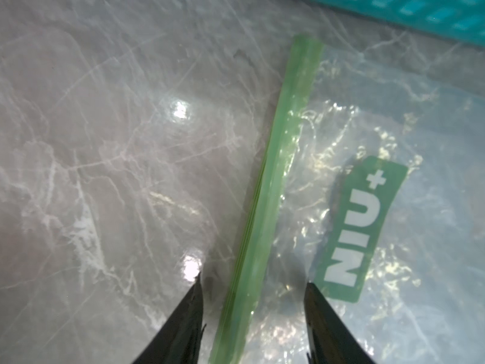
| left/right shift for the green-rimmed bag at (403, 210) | 7 cm to the right. |
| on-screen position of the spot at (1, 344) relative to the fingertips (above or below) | Below. |
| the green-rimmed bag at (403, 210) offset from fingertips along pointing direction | 2 cm. |
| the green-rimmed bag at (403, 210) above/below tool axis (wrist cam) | 3 cm up. |
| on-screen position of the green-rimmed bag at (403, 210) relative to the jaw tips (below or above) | Above. |
